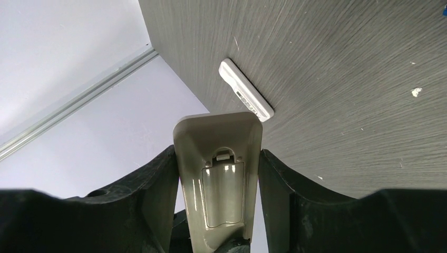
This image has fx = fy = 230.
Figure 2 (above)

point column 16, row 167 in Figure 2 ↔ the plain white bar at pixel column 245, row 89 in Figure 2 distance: 79.8cm
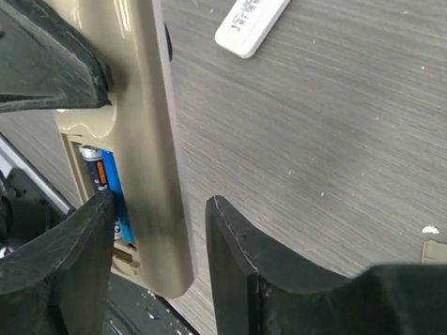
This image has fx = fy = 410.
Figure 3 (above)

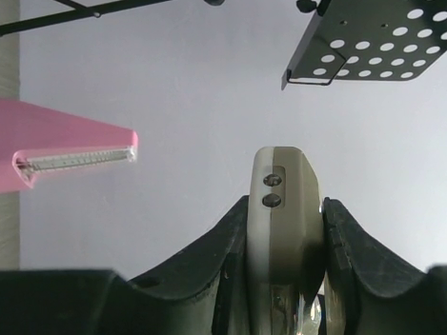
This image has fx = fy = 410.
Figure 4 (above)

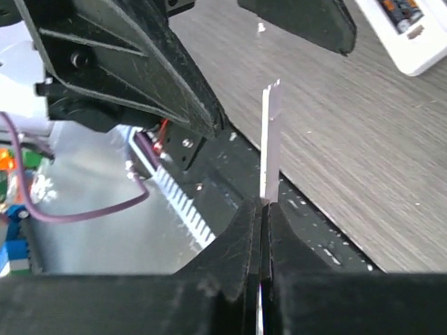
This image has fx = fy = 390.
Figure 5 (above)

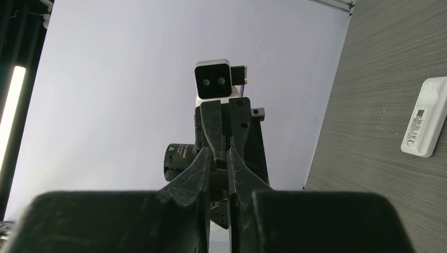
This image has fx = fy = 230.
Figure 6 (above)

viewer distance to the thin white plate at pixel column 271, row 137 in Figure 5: 14.4cm
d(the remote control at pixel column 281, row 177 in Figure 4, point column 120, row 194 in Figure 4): 69.9cm
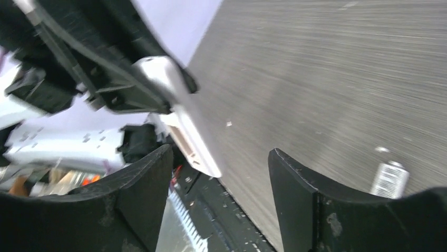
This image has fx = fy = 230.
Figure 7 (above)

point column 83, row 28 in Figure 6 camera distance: 74.7cm
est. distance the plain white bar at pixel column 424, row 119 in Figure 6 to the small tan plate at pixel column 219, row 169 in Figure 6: 39.5cm
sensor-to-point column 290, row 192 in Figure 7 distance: 10.0cm
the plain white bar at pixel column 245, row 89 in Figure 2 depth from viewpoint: 40.1cm
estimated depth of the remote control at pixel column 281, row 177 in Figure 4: 11.6cm
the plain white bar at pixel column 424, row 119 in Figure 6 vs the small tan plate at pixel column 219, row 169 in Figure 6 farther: the plain white bar
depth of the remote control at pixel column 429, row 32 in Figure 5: 25.4cm
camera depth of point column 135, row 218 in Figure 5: 55.2cm
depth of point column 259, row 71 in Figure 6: 79.0cm
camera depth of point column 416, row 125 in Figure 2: 20.7cm
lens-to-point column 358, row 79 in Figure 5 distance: 31.6cm
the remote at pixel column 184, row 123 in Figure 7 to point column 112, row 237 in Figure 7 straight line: 12.8cm
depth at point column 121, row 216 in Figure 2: 6.2cm
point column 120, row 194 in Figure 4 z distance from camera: 78.5cm
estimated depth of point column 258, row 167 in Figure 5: 39.3cm
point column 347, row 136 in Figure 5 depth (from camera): 32.1cm
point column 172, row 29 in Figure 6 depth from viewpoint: 76.3cm
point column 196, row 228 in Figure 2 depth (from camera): 15.7cm
